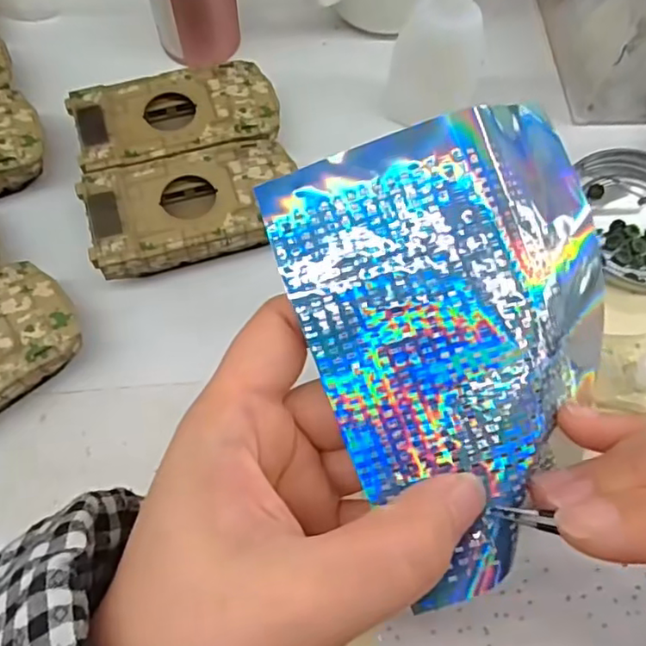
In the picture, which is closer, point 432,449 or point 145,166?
point 432,449

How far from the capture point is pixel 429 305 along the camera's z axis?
0.533 feet

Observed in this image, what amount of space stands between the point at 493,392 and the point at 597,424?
0.031m

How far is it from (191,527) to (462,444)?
7.2 cm

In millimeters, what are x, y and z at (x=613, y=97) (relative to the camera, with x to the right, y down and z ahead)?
(155, -120, 314)

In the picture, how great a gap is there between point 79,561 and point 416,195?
12.8cm

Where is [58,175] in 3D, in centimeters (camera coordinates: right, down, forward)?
(-13.6, -7.6, 30.2)

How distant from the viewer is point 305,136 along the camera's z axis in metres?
0.306

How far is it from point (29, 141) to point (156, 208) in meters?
0.075

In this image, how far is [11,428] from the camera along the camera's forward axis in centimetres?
24.6

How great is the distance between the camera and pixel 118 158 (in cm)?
27.1

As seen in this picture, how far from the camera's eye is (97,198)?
0.855 ft

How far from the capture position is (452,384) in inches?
6.29

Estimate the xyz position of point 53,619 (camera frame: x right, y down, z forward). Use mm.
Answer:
(-57, 63, 125)

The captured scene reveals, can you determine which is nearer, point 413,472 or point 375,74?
point 413,472

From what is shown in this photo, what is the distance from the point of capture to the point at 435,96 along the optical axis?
11.23 inches

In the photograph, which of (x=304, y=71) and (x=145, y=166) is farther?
(x=304, y=71)

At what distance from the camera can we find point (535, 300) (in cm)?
16.5

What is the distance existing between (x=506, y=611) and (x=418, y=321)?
0.133 metres

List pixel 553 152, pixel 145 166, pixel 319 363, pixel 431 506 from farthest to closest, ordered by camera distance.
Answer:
1. pixel 145 166
2. pixel 553 152
3. pixel 319 363
4. pixel 431 506

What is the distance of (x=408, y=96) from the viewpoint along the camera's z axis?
0.964 ft

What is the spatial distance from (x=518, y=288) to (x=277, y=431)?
0.255ft

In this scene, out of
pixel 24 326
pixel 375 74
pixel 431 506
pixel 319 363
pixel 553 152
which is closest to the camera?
pixel 431 506
